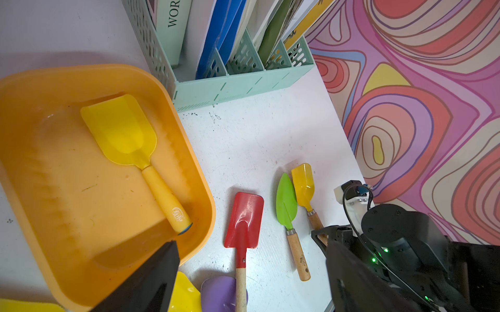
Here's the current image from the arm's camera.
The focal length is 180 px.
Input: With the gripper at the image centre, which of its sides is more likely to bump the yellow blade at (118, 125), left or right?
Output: Left.
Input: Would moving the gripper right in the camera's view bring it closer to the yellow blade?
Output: No.
